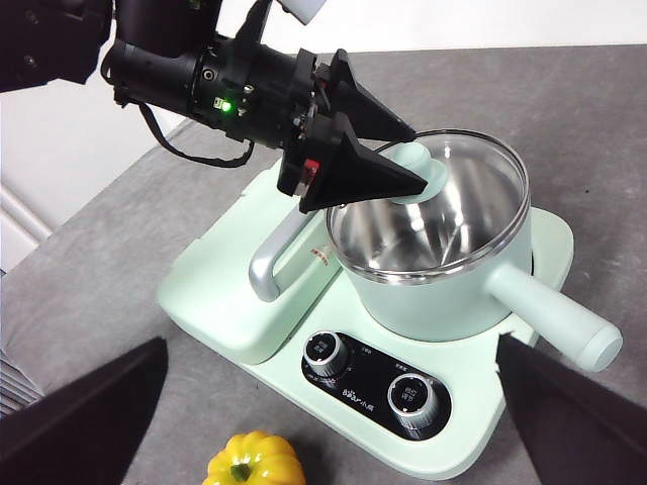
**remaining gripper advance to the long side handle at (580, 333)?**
122 millimetres

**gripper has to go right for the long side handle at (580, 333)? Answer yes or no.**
Yes

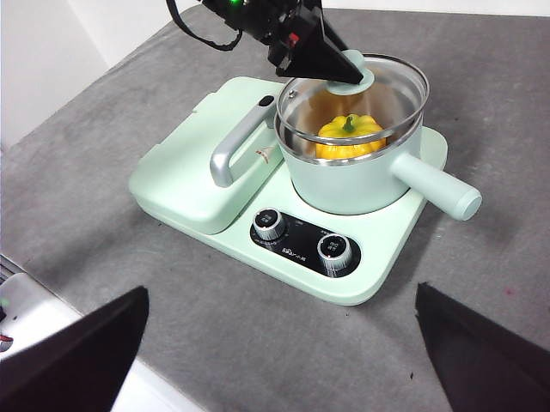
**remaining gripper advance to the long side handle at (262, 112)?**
376 millimetres

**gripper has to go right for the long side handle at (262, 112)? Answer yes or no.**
No

